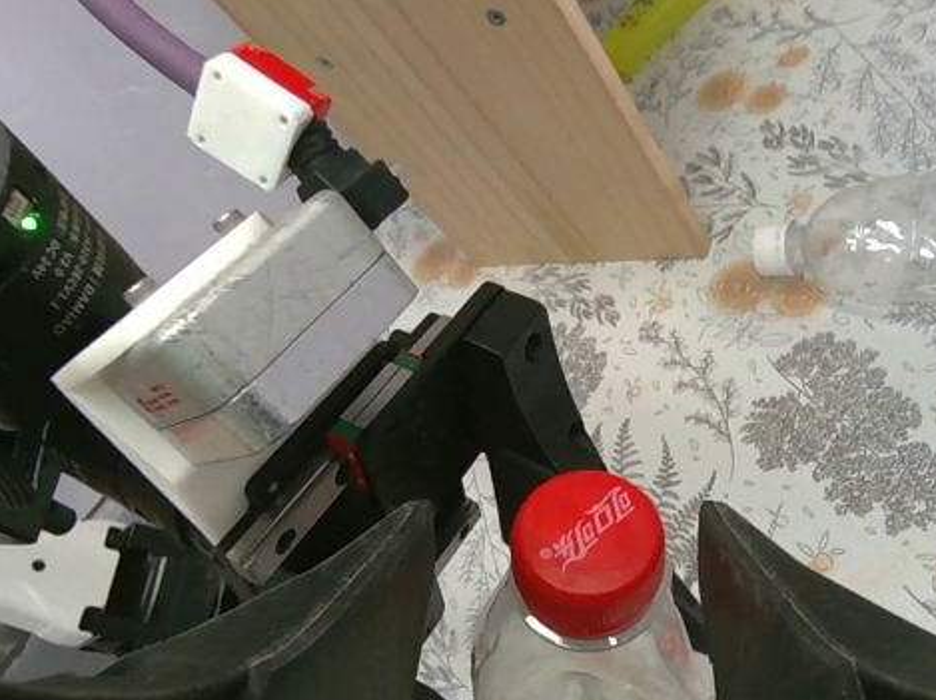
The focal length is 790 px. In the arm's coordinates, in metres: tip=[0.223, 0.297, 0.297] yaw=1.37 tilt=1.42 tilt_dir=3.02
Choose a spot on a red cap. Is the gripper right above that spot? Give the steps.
Red cap: pixel (589, 525)
Going straight down, the gripper lands at: (564, 522)
Error right in the image ~ 0.004 m
Error up in the image ~ 0.000 m
Image right, in the arm's axes = (cos(yaw), sin(yaw)) = (cos(1.37), sin(1.37)) = (0.199, 0.980)
Image up, in the arm's axes = (-sin(yaw), cos(yaw)) = (-0.980, 0.199)
Move = error right * image right + error up * image up = 0.004 * (0.199, 0.980) + 0.000 * (-0.980, 0.199) = (0.001, 0.004) m
Goal = tip + move = (0.223, 0.297) + (0.001, 0.004) = (0.224, 0.301) m
Length of the move = sqrt(0.001**2 + 0.004**2) = 0.004 m
Lined up (within 0.02 m)? 0.004 < 0.02, so yes
